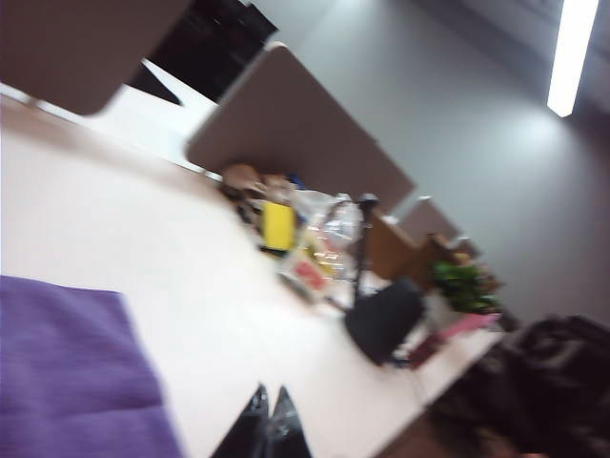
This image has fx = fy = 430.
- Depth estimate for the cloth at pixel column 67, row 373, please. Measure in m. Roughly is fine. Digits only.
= 0.37
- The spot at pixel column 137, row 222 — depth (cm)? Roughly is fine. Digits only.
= 65
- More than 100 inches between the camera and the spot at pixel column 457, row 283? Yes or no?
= No.
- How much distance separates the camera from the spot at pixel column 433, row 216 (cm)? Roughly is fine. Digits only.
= 237
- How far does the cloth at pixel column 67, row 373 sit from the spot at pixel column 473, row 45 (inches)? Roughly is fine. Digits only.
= 147
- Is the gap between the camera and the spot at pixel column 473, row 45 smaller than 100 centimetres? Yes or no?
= No.
